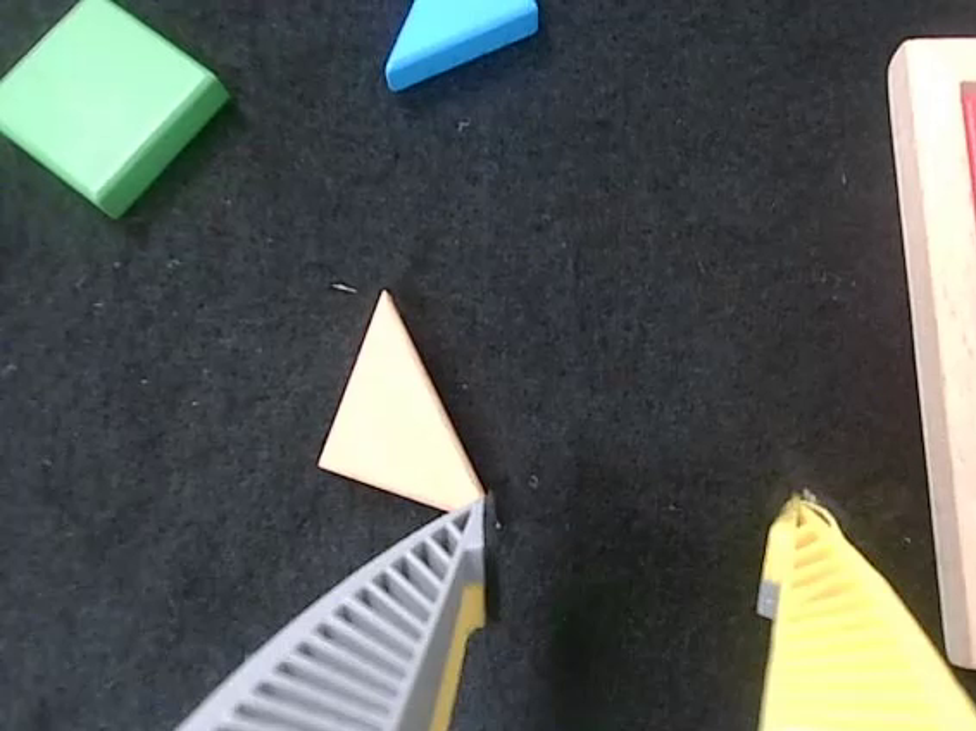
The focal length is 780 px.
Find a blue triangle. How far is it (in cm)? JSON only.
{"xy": [461, 35], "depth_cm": 16.0}
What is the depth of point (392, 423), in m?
0.141
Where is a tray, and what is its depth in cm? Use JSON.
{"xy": [940, 345], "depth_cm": 14.4}
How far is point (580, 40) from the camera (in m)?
0.165
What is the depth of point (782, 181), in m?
0.157
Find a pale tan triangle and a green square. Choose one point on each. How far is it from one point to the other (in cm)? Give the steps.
Pale tan triangle: at (397, 423), depth ≈ 14.1 cm
Green square: at (107, 100), depth ≈ 15.5 cm
Gap in the image plane ≈ 8.7 cm
Depth gap = 15.5 - 14.1 = 1.4 cm
Straight-line distance = √(gap in the image plane² + depth gap²) = √(8.7² + 1.4²) = 8.8 cm
